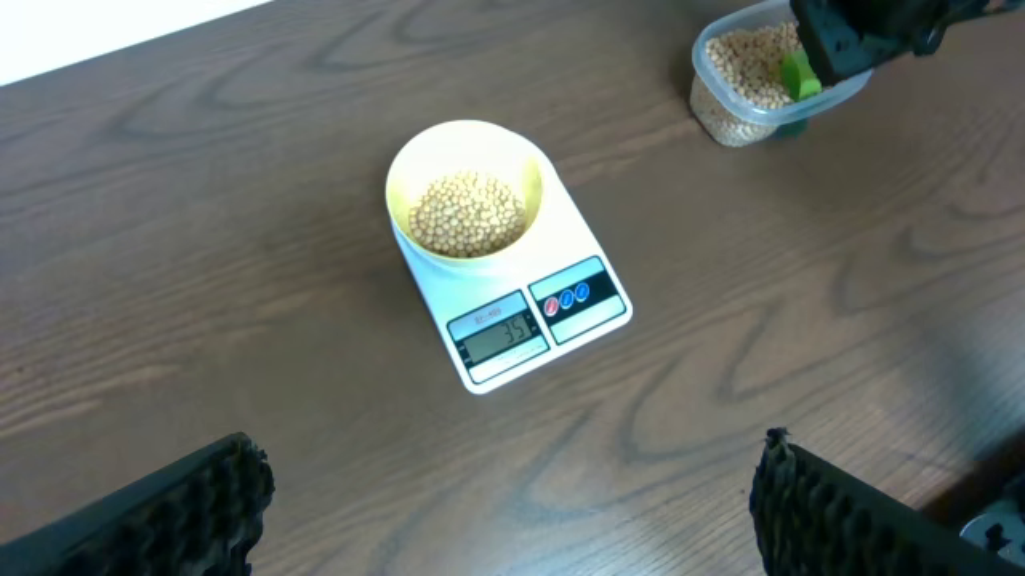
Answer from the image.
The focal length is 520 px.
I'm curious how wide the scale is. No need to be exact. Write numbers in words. Six inches.
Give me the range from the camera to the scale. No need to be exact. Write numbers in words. Seventeen inches.
